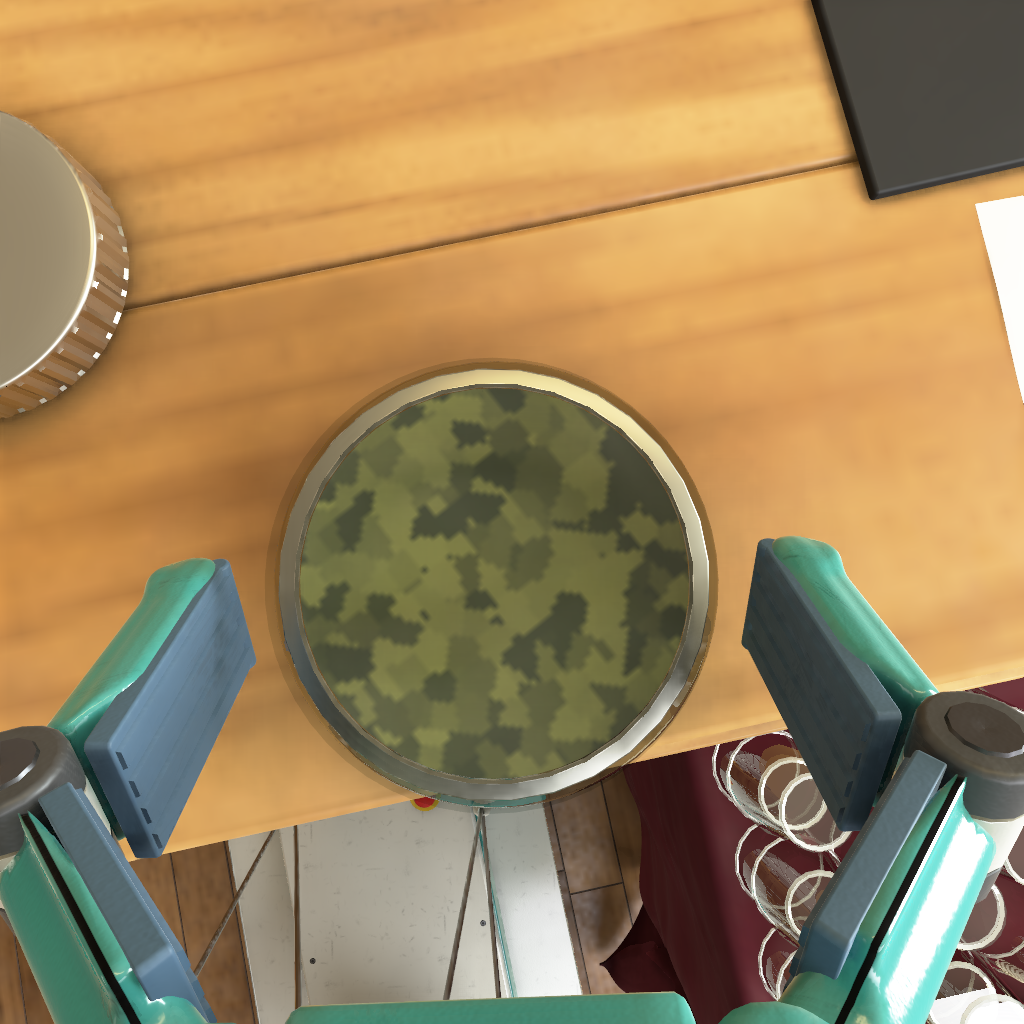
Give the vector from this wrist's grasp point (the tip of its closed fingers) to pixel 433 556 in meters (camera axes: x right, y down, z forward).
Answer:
(-0.013, -0.008, 0.007)

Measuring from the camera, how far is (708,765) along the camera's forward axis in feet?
1.893

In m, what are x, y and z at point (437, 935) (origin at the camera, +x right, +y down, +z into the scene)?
(-0.110, 0.627, 1.042)

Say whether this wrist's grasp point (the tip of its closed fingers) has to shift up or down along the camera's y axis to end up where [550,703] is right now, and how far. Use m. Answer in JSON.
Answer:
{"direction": "down", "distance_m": 0.021}

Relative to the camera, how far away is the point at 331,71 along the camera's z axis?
0.605ft

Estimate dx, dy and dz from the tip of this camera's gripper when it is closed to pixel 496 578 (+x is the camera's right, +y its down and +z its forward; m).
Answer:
(0.000, -0.003, 0.007)

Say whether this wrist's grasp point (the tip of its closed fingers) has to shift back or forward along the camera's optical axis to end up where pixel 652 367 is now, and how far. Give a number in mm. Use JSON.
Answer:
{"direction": "forward", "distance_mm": 42}

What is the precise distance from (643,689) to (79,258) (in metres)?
0.160

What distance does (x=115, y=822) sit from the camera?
0.104m

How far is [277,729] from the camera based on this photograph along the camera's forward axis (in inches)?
6.66

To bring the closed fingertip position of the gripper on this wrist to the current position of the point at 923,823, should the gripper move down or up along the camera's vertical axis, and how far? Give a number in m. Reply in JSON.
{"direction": "down", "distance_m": 0.018}

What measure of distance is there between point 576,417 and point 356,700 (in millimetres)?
72

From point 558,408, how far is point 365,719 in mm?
74

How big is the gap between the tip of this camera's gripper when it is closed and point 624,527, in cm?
3.0

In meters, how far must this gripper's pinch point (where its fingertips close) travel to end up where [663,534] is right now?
0.037

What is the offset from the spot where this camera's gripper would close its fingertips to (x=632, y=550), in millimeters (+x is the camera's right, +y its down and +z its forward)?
(27, -9, 7)

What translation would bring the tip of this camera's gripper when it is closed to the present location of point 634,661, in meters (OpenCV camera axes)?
(0.027, 0.013, 0.005)

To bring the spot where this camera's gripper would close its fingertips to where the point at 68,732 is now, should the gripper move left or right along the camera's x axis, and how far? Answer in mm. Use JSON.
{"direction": "left", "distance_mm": 56}

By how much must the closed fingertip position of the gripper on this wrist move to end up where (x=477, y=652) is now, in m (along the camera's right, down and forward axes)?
(-0.004, 0.011, 0.005)

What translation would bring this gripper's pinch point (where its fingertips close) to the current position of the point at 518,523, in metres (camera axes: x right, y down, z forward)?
(0.004, -0.014, 0.008)
